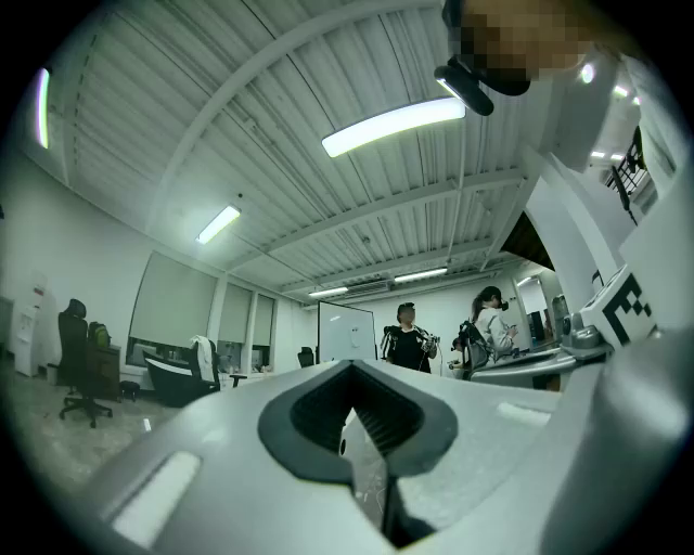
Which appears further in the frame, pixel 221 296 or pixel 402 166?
pixel 221 296

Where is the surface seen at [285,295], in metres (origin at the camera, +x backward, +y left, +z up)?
(-4.650, 1.876, -0.508)

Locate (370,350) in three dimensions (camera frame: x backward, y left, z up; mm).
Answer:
(-2403, -328, -1124)

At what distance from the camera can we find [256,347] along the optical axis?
3699mm

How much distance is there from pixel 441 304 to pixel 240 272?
512.3 centimetres

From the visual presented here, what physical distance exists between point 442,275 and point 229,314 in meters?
5.355

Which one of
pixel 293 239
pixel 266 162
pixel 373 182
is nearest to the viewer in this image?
pixel 266 162

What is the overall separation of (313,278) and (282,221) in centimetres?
207.5

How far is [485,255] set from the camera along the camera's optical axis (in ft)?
10.310

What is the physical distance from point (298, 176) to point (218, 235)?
189.9 centimetres

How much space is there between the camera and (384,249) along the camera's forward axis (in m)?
3.087

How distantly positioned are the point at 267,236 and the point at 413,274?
9.506ft

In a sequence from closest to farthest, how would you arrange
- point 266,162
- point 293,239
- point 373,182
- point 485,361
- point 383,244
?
point 485,361, point 266,162, point 373,182, point 293,239, point 383,244

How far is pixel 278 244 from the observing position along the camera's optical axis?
2562 millimetres

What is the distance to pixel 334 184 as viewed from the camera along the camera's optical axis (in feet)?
5.782

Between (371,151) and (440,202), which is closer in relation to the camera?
(371,151)

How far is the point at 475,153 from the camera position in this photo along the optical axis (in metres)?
1.268

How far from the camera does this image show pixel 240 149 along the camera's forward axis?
118.9 centimetres

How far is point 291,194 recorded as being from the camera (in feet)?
5.989

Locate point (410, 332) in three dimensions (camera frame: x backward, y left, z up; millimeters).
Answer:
(-1545, -615, -543)

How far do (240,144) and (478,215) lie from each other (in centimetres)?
332.9

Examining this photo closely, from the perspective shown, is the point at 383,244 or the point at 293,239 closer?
the point at 293,239

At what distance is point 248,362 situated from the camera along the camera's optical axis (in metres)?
3.196
